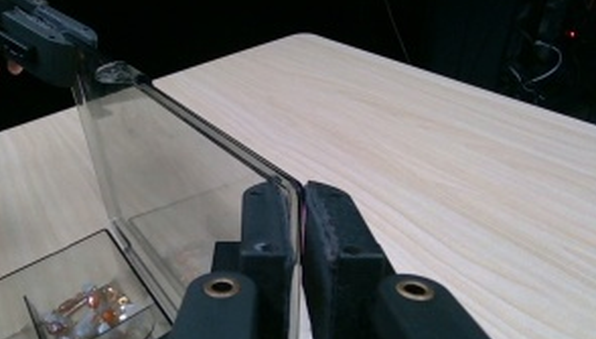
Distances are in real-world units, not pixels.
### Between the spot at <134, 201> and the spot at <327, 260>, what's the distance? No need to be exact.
7 inches.

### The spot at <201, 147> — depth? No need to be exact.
5 inches.

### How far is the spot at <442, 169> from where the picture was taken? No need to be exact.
15 inches.

